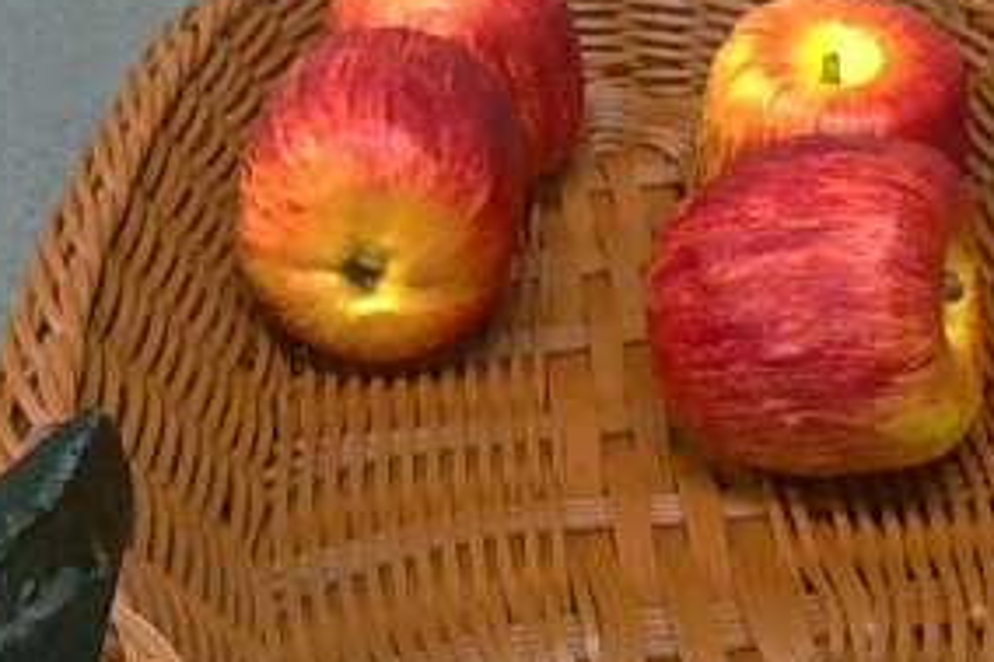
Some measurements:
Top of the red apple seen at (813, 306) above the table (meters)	0.082
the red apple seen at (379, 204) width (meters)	0.060
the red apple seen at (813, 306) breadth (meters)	0.064
